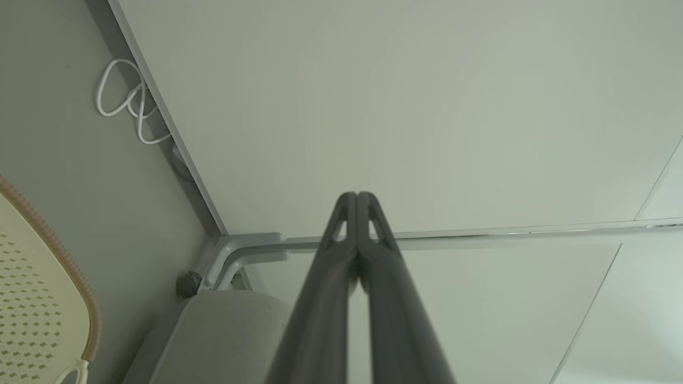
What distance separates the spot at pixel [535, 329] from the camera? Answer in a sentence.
The depth is 1111 mm.
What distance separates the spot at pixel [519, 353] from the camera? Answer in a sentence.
The depth is 1223 mm.
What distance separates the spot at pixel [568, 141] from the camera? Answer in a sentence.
The depth is 672 mm.
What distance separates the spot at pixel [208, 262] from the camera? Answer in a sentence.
The depth is 953 mm.
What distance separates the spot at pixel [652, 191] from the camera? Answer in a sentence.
The depth is 735 mm.
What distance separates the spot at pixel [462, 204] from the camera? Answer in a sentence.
The depth is 810 mm.
